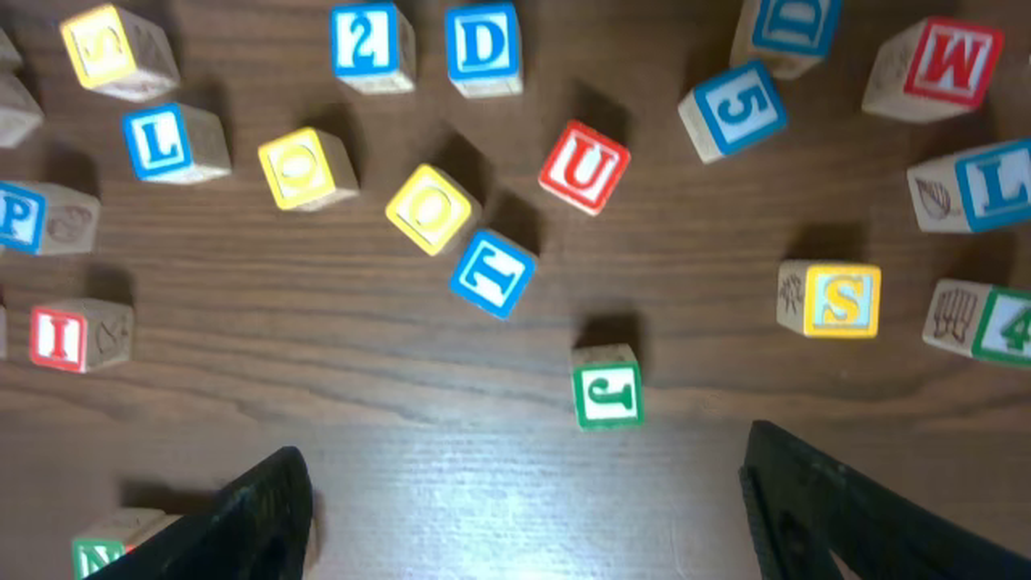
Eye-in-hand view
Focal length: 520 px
A list of the two items meant to run from right to left was accidentally written left to right. Which item heads that mistaken list, the red-faced cube at pixel (588, 160) or the yellow cube at pixel (306, 163)?
the yellow cube
If a bug swapped left and right in a detector, which object would it wrongly call the left one, the yellow cube at pixel (306, 163) or the red-faced cube at pixel (588, 160)?
the red-faced cube
